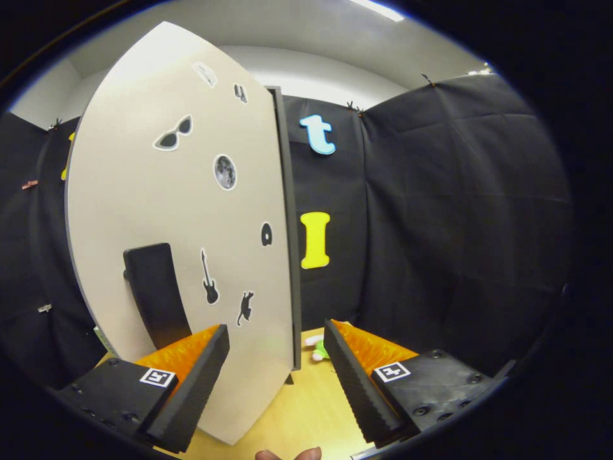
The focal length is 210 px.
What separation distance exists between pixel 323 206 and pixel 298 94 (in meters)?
0.760

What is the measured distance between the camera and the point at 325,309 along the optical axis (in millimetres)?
1112

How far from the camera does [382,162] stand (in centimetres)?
103.6

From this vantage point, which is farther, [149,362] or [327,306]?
[327,306]

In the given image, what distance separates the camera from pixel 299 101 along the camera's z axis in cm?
93.2

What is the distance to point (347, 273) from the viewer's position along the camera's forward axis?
3.739 ft

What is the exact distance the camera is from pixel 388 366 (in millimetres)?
70

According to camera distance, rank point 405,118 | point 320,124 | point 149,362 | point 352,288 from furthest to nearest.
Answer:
point 352,288 → point 320,124 → point 405,118 → point 149,362

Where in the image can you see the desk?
(301,409)

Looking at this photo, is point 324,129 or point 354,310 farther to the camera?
point 354,310

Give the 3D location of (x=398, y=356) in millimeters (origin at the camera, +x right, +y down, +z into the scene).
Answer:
(53, 76, 85)

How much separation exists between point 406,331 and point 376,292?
0.324m

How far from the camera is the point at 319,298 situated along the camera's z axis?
3.554 ft

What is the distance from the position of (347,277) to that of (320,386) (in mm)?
732

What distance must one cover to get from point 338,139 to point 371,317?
46.96 inches

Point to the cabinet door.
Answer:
(179, 211)

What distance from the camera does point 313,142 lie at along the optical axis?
0.960 metres

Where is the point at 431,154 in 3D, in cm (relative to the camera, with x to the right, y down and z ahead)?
(56.8, -38.2, 75.3)

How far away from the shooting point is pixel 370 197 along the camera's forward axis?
3.741 feet
